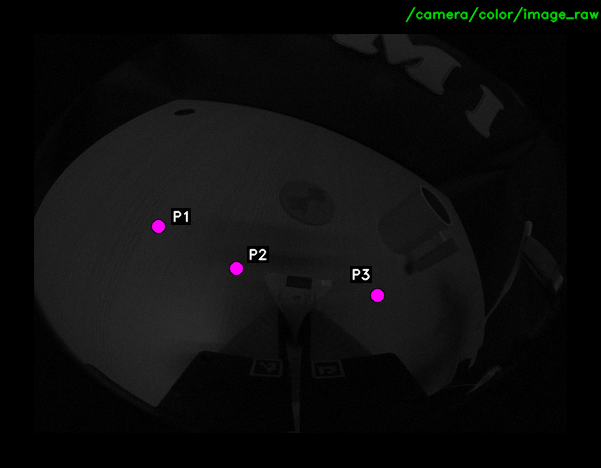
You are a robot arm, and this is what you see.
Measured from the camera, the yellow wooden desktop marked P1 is 0.167 m away.
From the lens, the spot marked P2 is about 0.182 m away.
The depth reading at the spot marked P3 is 0.229 m.
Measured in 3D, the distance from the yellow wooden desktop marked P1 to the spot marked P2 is 0.109 m.
